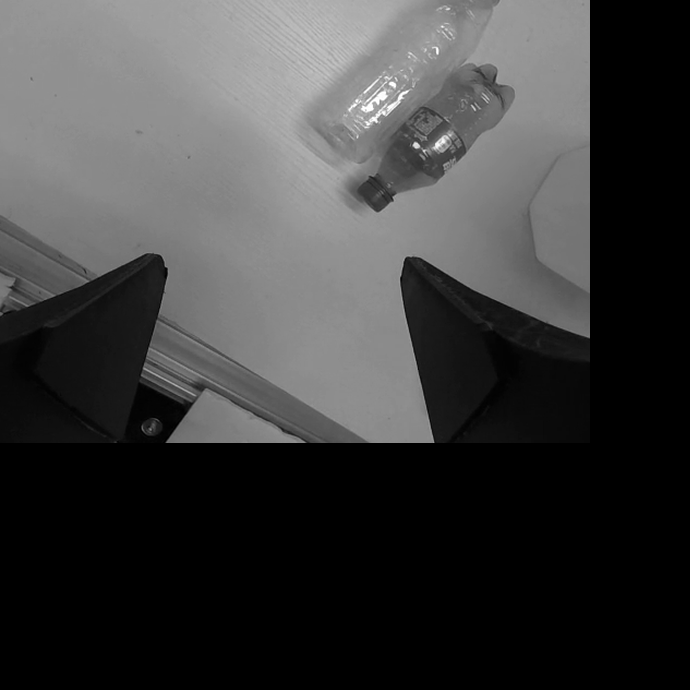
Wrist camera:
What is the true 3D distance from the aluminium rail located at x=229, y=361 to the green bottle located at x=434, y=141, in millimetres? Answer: Straight line: 295 millimetres.
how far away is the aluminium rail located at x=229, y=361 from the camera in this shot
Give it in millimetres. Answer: 445 millimetres from the camera.
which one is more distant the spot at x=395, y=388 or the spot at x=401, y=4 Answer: The spot at x=395, y=388 is further.
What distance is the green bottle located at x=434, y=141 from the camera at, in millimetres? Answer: 364 millimetres, roughly.
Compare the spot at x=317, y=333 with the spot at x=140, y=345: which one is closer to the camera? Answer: That would be the spot at x=140, y=345.
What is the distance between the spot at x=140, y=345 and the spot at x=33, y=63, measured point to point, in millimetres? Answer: Estimated: 335 millimetres.
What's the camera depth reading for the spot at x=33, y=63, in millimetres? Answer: It's roughly 360 millimetres from the lens.
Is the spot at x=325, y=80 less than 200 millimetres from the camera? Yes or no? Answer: No.
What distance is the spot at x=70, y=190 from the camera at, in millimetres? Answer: I'd say 385 millimetres.
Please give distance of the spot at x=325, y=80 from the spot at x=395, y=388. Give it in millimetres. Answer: ~340 millimetres
